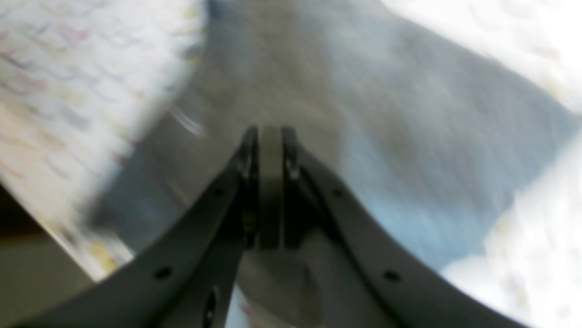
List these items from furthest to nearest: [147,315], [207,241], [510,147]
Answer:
[510,147] > [207,241] > [147,315]

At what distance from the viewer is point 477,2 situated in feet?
0.615

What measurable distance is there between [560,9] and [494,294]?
171mm

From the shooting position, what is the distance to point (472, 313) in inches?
2.00

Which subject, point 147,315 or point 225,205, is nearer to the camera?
point 147,315

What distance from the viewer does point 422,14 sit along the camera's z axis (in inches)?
7.48

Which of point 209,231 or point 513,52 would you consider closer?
point 209,231

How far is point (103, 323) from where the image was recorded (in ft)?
0.143

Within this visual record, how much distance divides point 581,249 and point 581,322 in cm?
4.1

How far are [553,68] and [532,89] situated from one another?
0.80 inches

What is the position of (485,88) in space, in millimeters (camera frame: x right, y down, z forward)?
(110, -43, 172)

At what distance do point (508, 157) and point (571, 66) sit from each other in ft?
0.227

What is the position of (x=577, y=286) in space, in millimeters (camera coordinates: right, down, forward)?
(161, 69, 168)

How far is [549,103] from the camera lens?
17.2 centimetres

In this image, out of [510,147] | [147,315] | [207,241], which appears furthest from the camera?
[510,147]

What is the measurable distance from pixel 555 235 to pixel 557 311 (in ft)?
0.140

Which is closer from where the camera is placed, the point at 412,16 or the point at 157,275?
the point at 157,275

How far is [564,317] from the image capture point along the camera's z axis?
168 millimetres

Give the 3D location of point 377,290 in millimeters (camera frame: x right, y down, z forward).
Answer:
(16, 23, 54)

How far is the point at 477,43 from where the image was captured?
185mm

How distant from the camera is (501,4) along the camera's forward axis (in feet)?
0.611

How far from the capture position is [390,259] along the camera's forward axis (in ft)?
0.205
